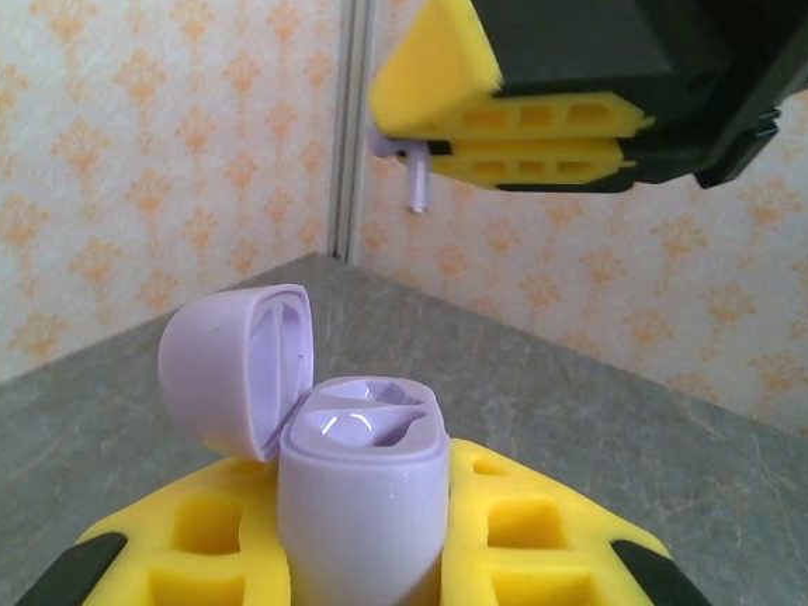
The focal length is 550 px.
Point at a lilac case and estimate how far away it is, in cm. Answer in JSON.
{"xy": [354, 522], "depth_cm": 5.7}
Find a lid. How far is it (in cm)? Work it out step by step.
Position in the image: (235, 349)
Edge pixels: (235, 291), (235, 456)
Size in the image = 456 − 291 = 165 px
Actual size ≈ 2.0 cm
Distance from the camera = focal length × actual size ÷ size in the image = 550 × 2.0 ÷ 165 = 6.7 cm
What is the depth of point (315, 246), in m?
0.915
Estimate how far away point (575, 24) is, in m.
0.117
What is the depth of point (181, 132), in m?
0.638
